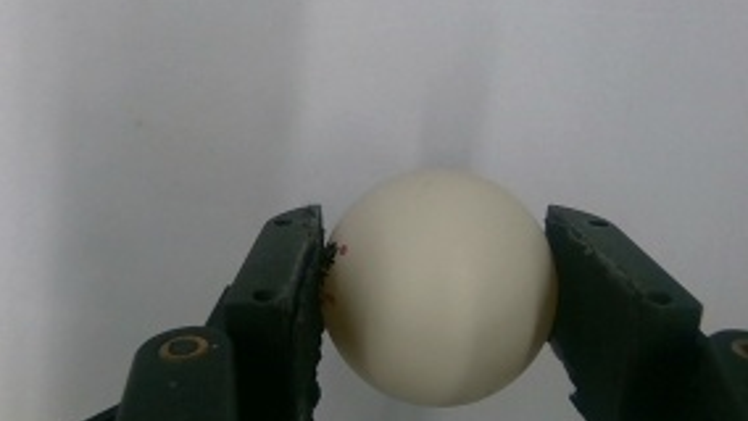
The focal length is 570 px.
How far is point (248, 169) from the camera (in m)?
0.154
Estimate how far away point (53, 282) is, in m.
0.160
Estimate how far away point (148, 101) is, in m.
0.152
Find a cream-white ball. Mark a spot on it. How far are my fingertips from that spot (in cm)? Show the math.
Where the fingertips would meet: at (433, 253), depth: about 11.4 cm
Cream-white ball: at (438, 288), depth: about 7.4 cm
Forward = object depth - fingertip depth = 7.4 - 11.4 = -4.0 cm
Right of the fingertips: about -0.3 cm
Down from the fingertips: about 0.2 cm
Distance = sqrt(forward^2 + right^2 + down^2) = sqrt((-4.0)^2 + (-0.3)^2 + 0.2^2) = 4.0 cm
